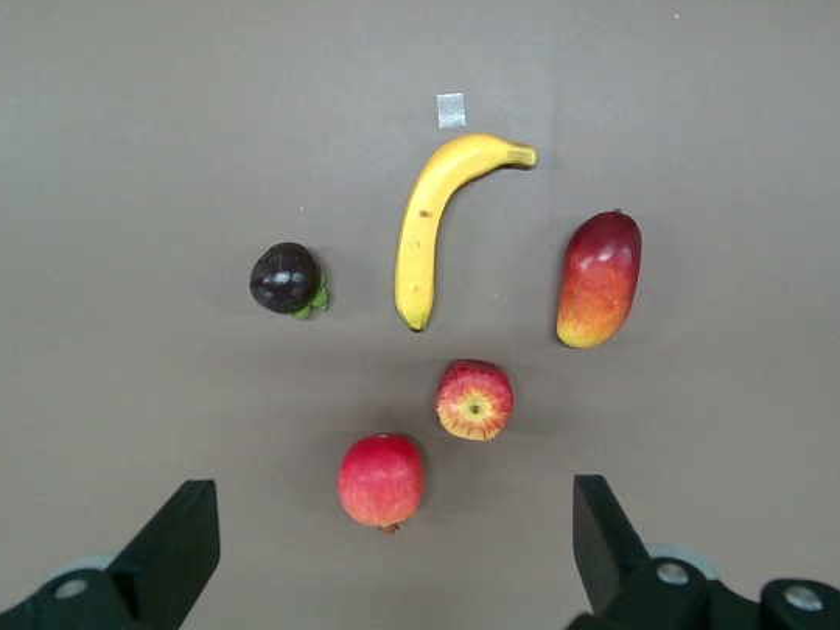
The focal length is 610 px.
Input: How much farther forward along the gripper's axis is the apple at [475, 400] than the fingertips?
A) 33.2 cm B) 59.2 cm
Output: A
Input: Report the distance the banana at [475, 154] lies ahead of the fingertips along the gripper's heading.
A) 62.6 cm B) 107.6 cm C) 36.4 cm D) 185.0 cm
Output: C
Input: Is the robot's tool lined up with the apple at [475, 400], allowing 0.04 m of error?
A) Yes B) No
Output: B
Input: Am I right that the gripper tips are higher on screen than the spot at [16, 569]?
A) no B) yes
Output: B
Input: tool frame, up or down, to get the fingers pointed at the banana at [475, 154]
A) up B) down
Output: A
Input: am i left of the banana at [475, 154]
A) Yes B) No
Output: A
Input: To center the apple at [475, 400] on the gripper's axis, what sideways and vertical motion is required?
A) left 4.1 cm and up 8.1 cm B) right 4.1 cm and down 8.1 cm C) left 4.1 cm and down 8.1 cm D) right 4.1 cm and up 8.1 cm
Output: B
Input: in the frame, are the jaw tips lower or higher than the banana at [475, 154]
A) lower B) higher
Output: A
